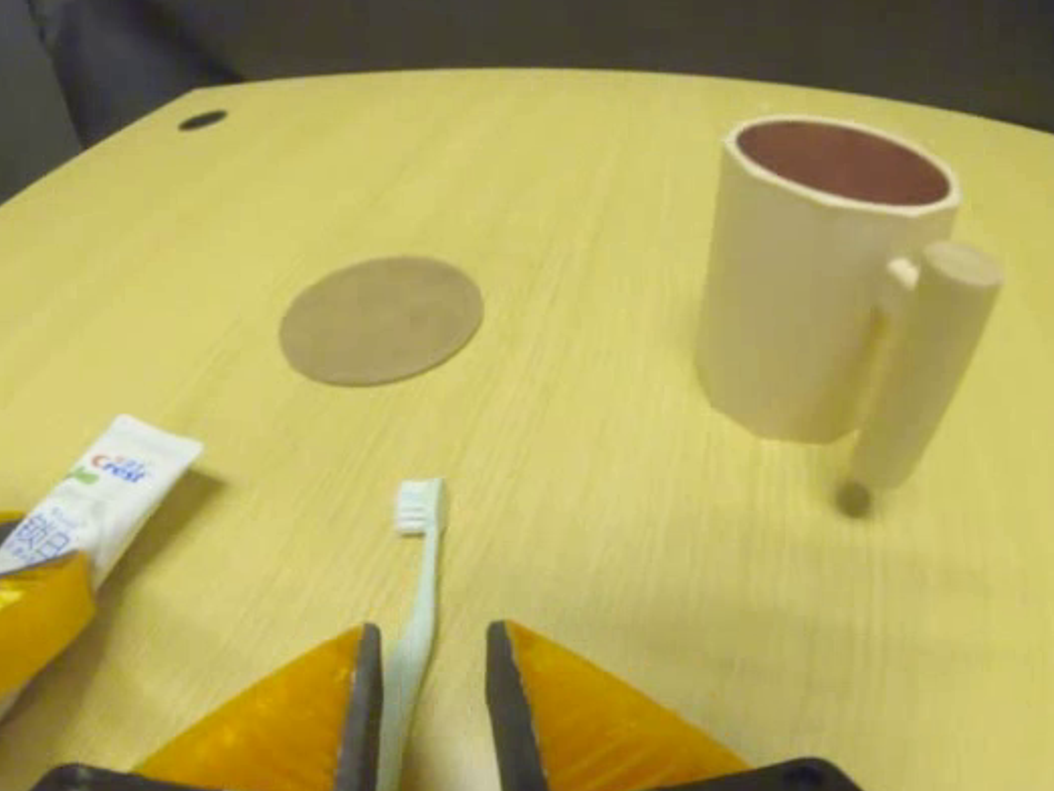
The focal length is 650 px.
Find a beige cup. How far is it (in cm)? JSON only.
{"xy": [851, 299], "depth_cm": 15.2}
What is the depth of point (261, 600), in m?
0.18
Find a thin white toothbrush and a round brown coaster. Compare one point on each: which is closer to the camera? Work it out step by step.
Thin white toothbrush: pixel (420, 497), depth ≈ 20.1 cm
Round brown coaster: pixel (384, 315), depth ≈ 28.8 cm
Compare the depths: 20.1 < 28.8
Closer: thin white toothbrush
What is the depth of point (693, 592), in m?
0.16
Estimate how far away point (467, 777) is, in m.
0.13
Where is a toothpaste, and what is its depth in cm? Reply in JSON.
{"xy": [116, 487], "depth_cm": 18.6}
